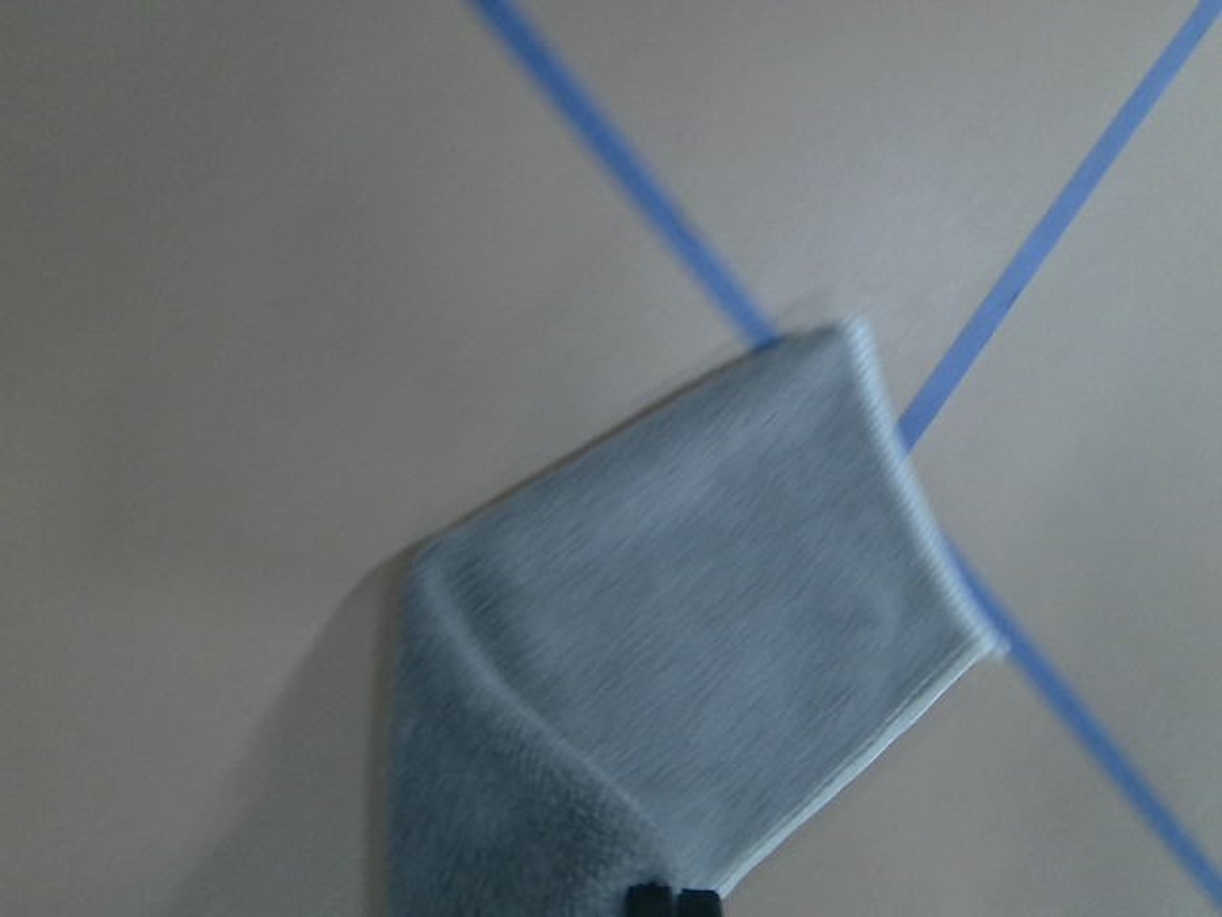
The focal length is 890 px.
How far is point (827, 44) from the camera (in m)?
0.29
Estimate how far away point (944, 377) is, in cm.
30.0
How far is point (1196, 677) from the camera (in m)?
0.34
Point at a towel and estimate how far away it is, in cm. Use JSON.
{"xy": [673, 640], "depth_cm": 25.0}
